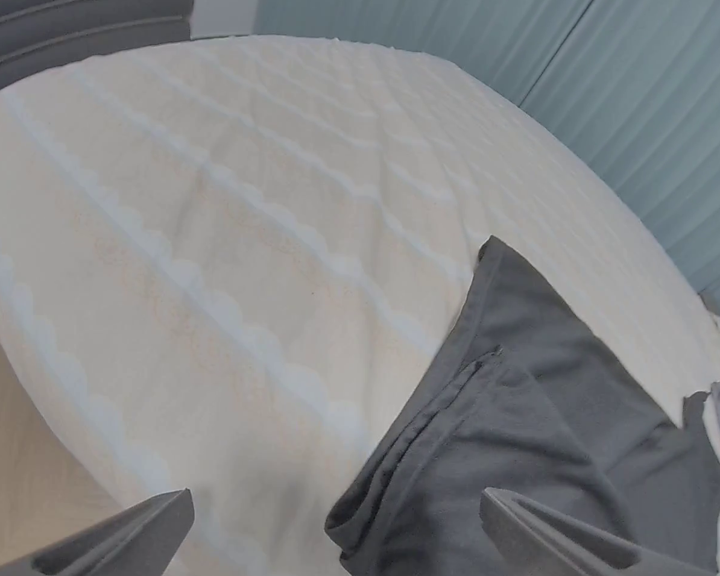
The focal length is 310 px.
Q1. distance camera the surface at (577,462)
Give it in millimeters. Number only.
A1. 167

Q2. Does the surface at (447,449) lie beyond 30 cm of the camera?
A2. No.

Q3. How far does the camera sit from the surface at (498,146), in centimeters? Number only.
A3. 54.4

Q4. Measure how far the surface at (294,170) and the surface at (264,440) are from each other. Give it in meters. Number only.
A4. 0.201

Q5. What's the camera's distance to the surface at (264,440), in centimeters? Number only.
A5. 12.0

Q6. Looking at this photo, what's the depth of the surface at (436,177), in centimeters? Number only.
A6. 32.4

